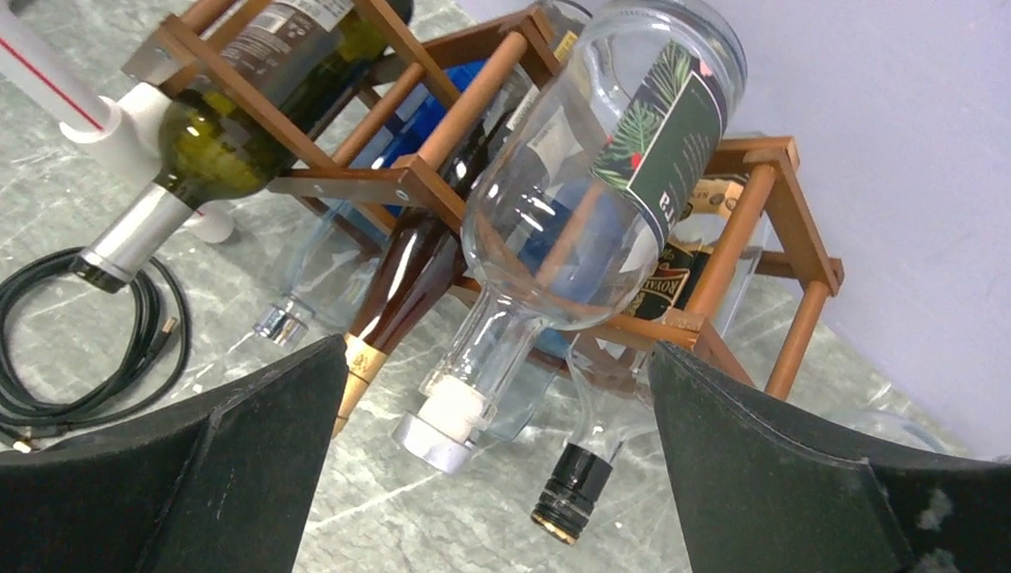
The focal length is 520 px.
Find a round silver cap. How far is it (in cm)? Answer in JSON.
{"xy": [447, 454], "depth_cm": 20.6}
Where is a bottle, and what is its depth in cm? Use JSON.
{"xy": [658, 56], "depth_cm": 22.8}
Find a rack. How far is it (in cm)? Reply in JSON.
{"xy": [507, 41], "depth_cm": 28.4}
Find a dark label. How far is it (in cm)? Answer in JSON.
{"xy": [658, 149], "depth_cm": 21.9}
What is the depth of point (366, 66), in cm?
38.5
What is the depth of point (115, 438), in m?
0.07
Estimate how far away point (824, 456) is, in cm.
6.6
